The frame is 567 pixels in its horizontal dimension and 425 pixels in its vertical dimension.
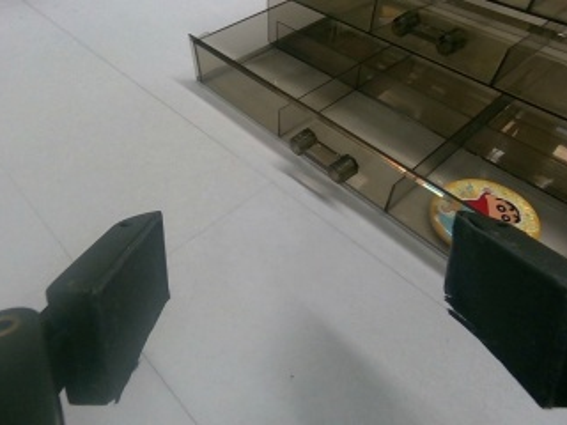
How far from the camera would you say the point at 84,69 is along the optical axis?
0.25 m

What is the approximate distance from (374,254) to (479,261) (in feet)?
0.27

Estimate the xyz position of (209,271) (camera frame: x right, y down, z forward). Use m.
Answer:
(-0.030, 0.024, 0.158)

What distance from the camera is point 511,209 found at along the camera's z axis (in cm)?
17.1

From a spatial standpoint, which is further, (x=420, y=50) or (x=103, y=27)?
(x=103, y=27)

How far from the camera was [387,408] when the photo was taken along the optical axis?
127 mm

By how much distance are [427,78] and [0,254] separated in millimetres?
222

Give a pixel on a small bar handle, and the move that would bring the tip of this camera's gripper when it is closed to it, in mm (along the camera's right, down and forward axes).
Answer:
(323, 154), offset (13, -34, 69)

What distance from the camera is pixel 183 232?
17.0cm

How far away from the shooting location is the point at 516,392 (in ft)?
0.43

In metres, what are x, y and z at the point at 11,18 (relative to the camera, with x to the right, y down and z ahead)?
(-0.216, -0.154, 0.297)

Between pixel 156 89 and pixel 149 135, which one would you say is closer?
pixel 149 135

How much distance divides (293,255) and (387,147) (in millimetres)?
88

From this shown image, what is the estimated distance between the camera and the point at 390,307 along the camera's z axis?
0.15 m

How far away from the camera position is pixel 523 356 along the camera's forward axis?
0.07 meters

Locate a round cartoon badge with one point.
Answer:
[489,206]

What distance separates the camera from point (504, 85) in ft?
0.59

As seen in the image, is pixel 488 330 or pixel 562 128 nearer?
pixel 488 330

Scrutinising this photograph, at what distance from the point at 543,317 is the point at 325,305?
88 mm
